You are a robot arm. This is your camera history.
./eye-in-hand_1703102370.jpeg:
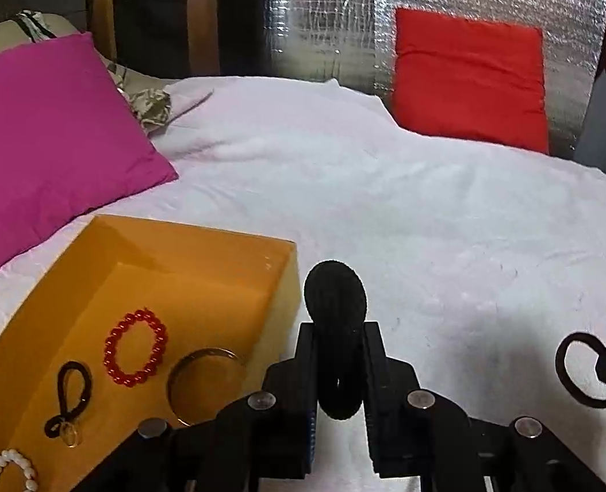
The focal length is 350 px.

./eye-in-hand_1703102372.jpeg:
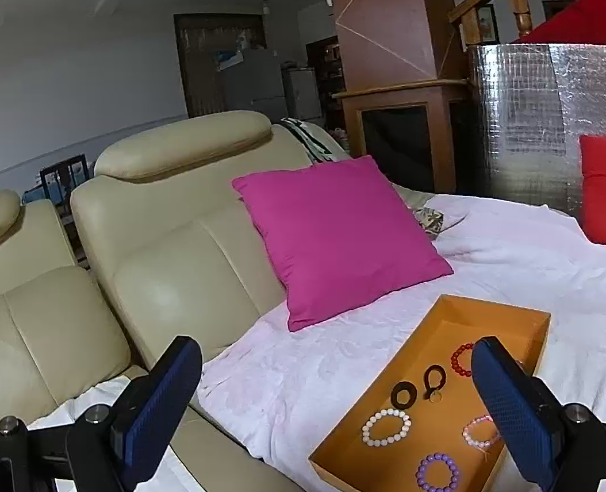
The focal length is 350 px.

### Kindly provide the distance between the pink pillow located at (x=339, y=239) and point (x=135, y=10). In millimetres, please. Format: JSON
{"estimate_mm": 4563}

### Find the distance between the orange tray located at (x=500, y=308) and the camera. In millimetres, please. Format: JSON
{"estimate_mm": 503}

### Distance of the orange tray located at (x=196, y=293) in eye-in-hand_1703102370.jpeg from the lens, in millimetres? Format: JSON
{"estimate_mm": 294}

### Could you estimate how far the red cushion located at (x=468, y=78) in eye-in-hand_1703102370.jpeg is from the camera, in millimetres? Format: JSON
{"estimate_mm": 699}

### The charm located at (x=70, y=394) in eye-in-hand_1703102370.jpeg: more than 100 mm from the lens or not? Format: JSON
{"estimate": true}

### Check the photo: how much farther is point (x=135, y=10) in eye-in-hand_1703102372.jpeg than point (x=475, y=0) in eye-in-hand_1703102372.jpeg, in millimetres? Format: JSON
{"estimate_mm": 2411}

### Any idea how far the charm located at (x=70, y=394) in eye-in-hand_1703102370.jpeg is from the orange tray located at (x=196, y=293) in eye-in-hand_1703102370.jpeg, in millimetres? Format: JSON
{"estimate_mm": 143}

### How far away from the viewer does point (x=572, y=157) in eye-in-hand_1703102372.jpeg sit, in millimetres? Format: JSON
{"estimate_mm": 945}

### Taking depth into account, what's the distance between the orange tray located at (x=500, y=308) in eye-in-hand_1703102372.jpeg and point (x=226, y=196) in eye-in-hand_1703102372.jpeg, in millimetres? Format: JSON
{"estimate_mm": 675}

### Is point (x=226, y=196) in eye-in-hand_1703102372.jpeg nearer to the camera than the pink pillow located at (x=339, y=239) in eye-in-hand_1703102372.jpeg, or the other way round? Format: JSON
{"estimate": "pink pillow located at (x=339, y=239) in eye-in-hand_1703102372.jpeg"}

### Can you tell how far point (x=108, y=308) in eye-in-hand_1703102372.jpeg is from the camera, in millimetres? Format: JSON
{"estimate_mm": 740}

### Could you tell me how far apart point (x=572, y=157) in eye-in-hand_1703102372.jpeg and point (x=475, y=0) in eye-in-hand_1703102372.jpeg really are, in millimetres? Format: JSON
{"estimate_mm": 691}

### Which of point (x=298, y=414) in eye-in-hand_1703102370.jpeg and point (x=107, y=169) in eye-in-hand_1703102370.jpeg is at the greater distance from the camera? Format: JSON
{"estimate": "point (x=107, y=169) in eye-in-hand_1703102370.jpeg"}

